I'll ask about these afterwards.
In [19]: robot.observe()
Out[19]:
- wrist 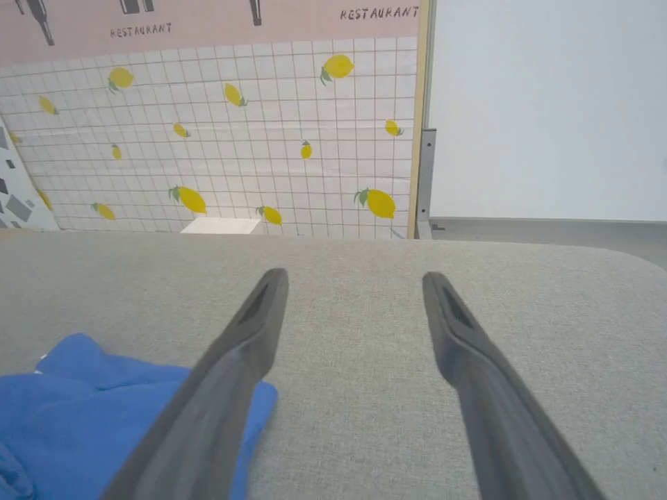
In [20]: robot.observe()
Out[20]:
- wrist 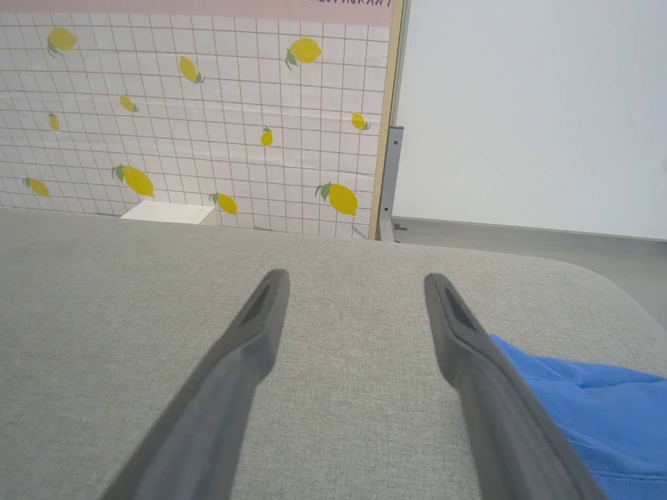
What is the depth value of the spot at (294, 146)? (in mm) Approximately 805 millimetres.
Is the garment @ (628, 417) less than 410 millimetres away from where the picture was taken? Yep.
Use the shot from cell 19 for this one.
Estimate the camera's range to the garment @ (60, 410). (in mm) Approximately 223 millimetres.
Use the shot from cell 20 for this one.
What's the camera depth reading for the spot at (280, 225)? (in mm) Approximately 911 millimetres.
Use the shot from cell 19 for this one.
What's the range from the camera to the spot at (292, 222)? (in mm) Approximately 971 millimetres.
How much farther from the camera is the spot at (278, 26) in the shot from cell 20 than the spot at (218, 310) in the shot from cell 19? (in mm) 332 millimetres.
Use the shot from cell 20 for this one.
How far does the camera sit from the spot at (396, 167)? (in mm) Approximately 875 millimetres.
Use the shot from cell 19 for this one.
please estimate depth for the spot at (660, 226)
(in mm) Approximately 1005 millimetres.
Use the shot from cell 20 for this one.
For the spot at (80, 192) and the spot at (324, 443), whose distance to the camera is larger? The spot at (80, 192).
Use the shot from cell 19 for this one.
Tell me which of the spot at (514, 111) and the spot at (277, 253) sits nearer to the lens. The spot at (277, 253).
